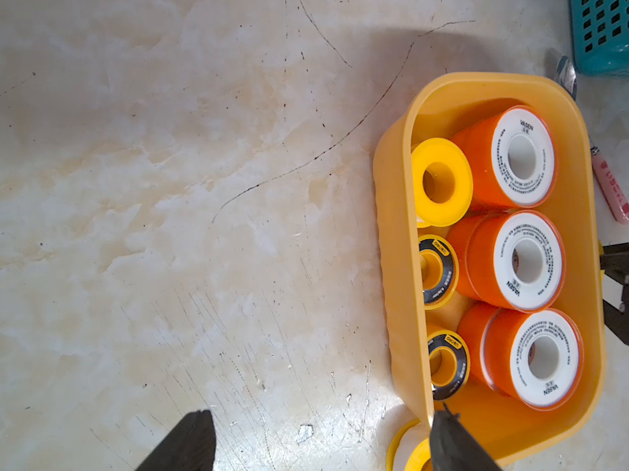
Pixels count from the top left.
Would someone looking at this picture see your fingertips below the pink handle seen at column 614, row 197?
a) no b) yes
b)
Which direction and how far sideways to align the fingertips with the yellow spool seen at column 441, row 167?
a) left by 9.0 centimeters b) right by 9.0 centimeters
b)
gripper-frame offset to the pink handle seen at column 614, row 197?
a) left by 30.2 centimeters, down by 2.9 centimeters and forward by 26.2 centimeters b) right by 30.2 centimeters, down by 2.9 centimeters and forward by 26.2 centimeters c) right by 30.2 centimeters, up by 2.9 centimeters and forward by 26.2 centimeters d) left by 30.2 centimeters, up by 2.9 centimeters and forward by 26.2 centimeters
b)
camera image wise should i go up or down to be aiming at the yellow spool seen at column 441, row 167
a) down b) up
b)
